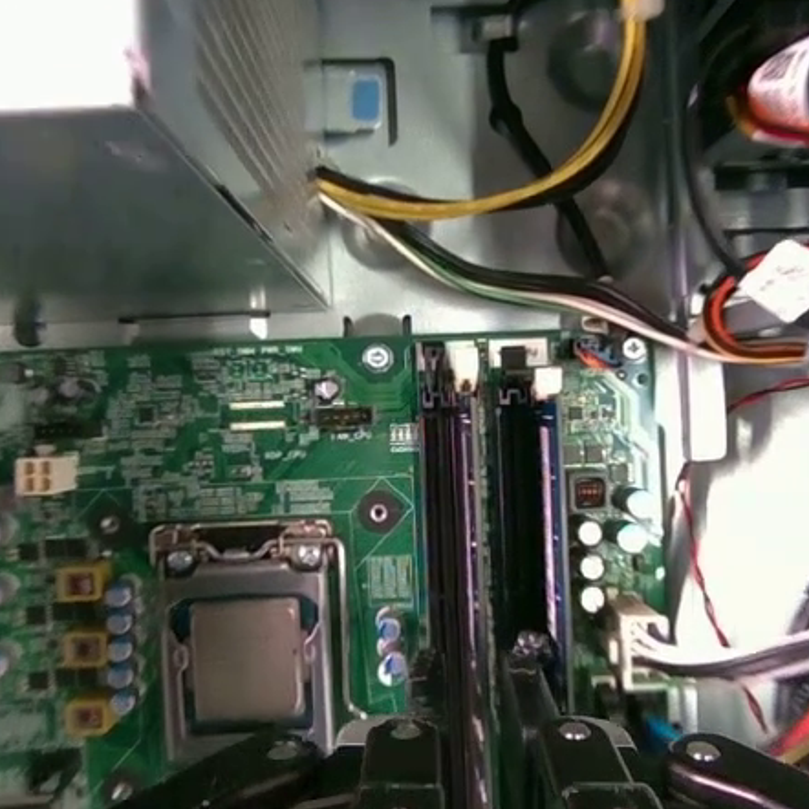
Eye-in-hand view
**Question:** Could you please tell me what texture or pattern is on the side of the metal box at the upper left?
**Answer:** Its right-hand side has a ribbed pattern of parallel lines.

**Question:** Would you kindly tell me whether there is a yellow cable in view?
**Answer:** Yes, there is a yellow cable in view.

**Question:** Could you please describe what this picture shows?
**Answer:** The picture shows the inside of a computer case, with a green circuit board, a processor, memory slots, a metal box and several cables, while black gripper fingers reach in from the bottom edge.

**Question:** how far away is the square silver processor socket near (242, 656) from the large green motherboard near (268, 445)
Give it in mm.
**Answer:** 58 mm

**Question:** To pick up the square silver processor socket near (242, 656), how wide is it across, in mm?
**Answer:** 31 mm

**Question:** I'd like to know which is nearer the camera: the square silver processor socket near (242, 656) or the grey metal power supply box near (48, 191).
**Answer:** The grey metal power supply box

